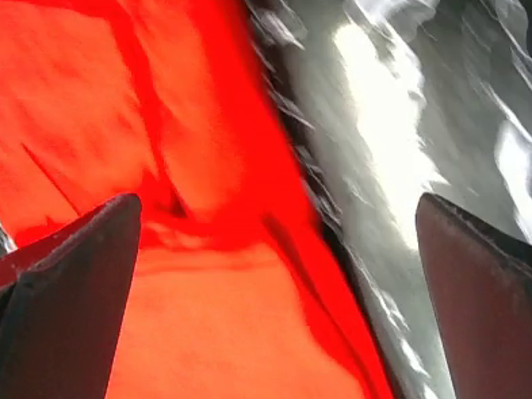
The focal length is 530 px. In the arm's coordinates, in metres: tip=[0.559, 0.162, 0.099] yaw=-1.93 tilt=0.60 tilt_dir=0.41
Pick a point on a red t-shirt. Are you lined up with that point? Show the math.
Red t-shirt: pixel (90, 92)
Spot straight below the gripper: (368, 100)
Error right in the image ~ -0.141 m
Error up in the image ~ -0.014 m
Image right, in the arm's axes = (cos(yaw), sin(yaw)) = (cos(-1.93), sin(-1.93)) = (-0.352, -0.936)
Image up, in the arm's axes = (-sin(yaw), cos(yaw)) = (0.936, -0.352)
Move = error right * image right + error up * image up = -0.141 * (-0.352, -0.936) + (-0.014) * (0.936, -0.352) = (0.037, 0.137) m
New position = tip + move = (0.559, 0.162) + (0.037, 0.137) = (0.596, 0.299) m
Distance to move = sqrt(0.037**2 + 0.137**2) = 0.142 m
Lined up (within 0.02 m)? 0.142 >= 0.02, so no
